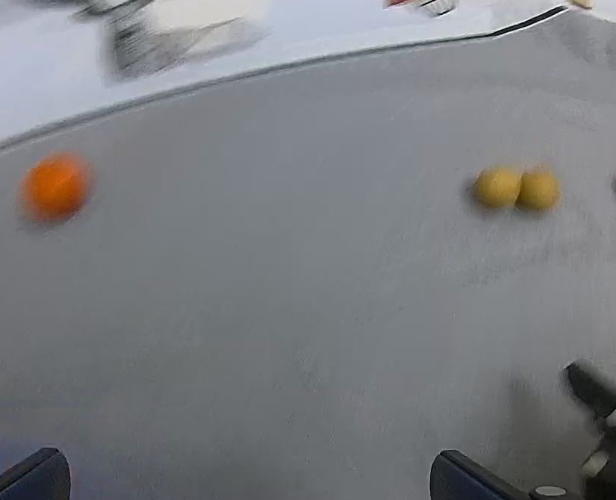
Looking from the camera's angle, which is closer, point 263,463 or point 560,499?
point 560,499

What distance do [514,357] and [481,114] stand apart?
0.174 m

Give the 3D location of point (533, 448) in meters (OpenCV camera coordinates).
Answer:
(0.108, 0.089, 0.234)

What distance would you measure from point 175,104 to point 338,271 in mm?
170

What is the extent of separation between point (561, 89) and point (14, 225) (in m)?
0.387

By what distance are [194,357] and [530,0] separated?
0.404 metres

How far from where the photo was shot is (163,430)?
0.794 ft

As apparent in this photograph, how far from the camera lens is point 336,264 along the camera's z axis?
293 mm

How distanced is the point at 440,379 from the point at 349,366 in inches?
1.74

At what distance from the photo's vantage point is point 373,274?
0.289 m

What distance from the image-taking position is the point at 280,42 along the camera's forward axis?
0.402 m

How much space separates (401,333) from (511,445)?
0.077 meters

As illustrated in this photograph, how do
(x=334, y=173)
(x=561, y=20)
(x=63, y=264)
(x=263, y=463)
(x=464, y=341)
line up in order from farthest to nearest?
(x=561, y=20), (x=334, y=173), (x=63, y=264), (x=464, y=341), (x=263, y=463)

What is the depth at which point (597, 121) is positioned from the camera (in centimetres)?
35.7

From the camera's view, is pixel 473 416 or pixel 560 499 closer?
pixel 560 499

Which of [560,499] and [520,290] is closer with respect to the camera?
[560,499]

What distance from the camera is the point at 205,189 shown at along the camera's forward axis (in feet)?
1.057

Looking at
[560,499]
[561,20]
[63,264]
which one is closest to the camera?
[560,499]

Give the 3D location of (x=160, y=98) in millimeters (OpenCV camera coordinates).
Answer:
(-100, -107, 369)

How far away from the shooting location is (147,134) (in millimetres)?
349

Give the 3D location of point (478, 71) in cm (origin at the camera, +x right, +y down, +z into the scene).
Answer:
(12.7, -13.3, 38.2)

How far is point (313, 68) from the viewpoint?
15.16 inches

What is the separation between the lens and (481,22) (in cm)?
41.5
